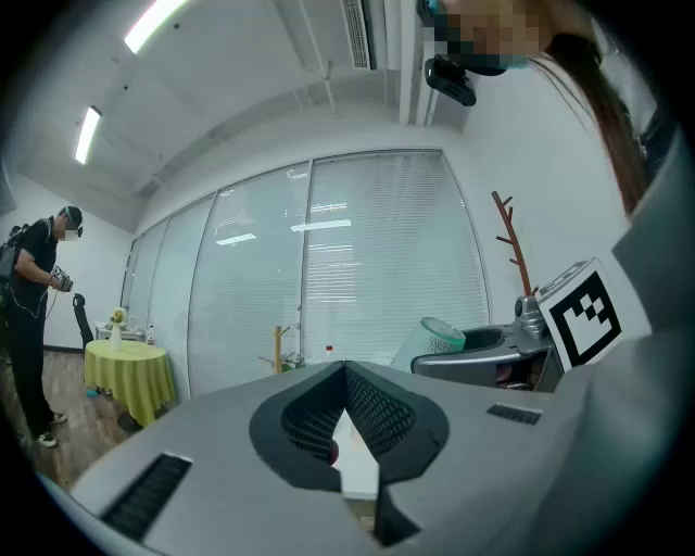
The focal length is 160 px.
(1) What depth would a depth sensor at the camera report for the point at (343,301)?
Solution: 907mm
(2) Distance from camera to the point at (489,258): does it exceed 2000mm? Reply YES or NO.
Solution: NO
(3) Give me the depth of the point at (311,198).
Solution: 1109mm
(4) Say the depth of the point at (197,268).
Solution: 1156mm
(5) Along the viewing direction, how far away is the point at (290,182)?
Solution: 1177mm
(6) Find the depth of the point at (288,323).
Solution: 916mm
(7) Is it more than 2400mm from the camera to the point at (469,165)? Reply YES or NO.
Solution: NO
